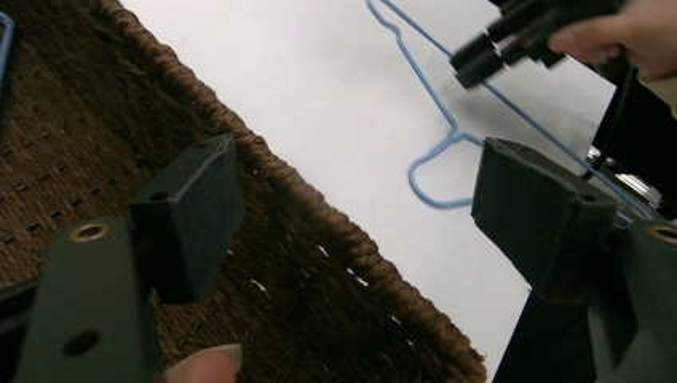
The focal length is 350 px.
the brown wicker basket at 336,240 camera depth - 0.107 m
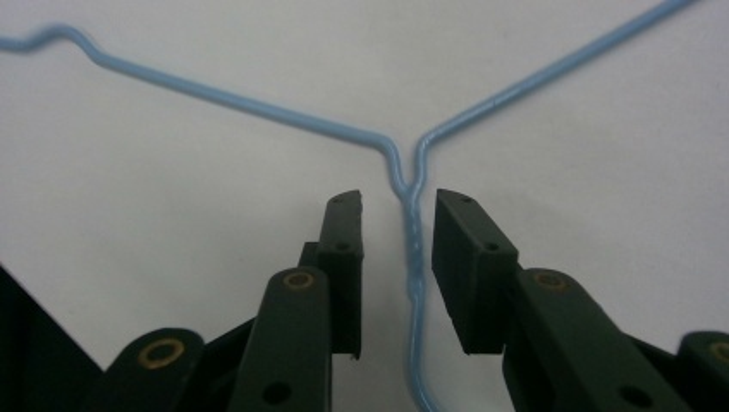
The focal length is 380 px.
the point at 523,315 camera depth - 0.064 m
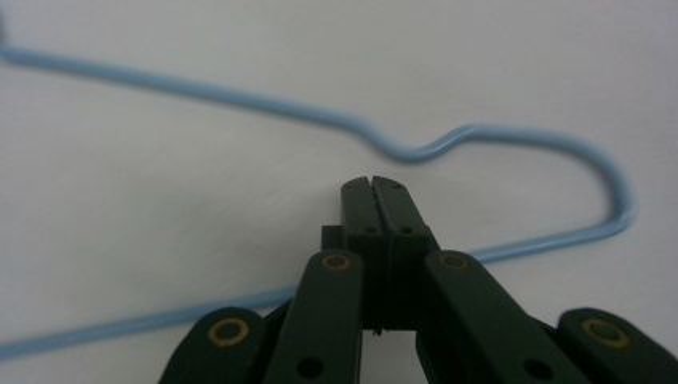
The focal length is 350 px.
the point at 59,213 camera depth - 0.136 m
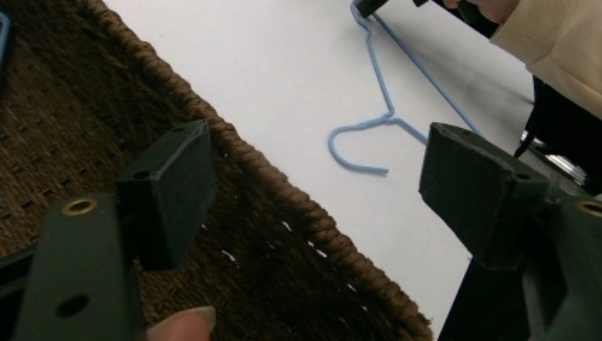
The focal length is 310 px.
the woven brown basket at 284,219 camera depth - 0.115 m
